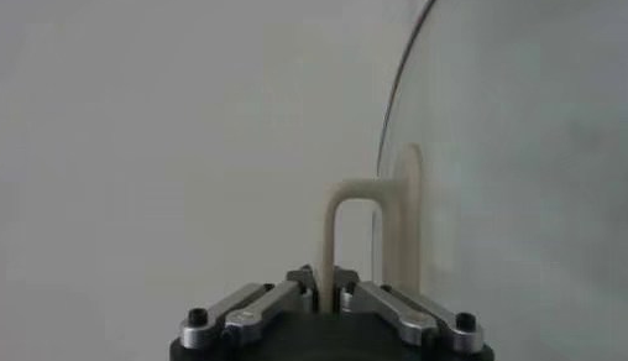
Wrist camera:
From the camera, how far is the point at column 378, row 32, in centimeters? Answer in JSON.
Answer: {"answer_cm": 49.9}
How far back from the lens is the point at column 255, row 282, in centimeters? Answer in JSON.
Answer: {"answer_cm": 52.4}
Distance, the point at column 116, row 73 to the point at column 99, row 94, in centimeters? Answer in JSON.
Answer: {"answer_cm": 3.4}
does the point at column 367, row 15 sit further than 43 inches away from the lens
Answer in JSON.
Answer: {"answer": false}
